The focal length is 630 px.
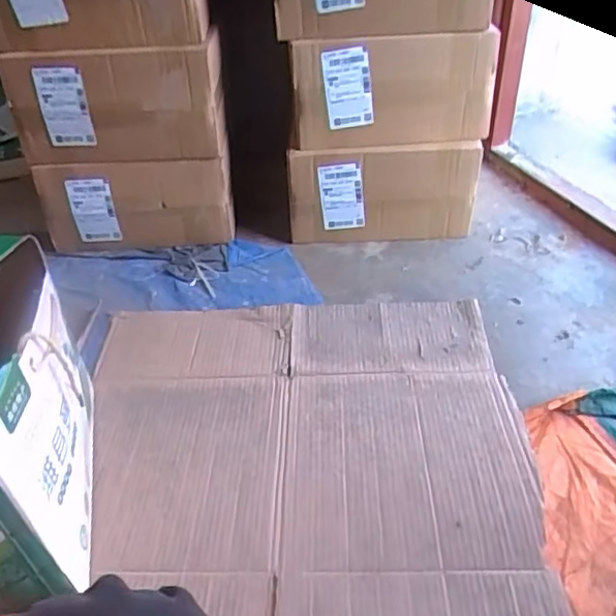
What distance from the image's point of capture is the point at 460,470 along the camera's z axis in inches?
30.67

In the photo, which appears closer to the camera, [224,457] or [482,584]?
[482,584]

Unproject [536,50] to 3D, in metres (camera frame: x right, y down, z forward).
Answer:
(0.518, -0.583, 1.429)

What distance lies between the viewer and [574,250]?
3.876 ft

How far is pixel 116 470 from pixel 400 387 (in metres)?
0.402

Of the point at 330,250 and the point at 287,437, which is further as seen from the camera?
the point at 330,250

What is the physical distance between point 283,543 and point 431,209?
690 mm

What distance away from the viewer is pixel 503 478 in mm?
762

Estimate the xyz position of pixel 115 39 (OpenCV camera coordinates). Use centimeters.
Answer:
(-30.7, -42.8, 100.8)

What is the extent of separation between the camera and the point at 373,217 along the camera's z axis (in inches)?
46.68

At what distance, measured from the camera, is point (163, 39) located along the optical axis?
93.4 centimetres

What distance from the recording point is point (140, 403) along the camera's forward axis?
89.8 cm

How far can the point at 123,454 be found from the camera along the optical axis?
823mm

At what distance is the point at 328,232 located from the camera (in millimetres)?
1204

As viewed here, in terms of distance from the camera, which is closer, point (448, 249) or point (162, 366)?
point (162, 366)

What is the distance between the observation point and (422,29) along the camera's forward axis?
1.006 m

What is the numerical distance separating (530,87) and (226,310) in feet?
3.175

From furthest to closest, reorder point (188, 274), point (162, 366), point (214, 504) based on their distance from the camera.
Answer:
point (188, 274) → point (162, 366) → point (214, 504)

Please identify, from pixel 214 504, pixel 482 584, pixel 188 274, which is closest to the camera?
pixel 482 584

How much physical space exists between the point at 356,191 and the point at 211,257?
0.294 metres

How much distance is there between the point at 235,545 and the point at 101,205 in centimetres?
66.8

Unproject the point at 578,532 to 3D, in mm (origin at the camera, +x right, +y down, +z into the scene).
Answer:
(311, 258, 727)

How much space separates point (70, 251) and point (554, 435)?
2.984ft
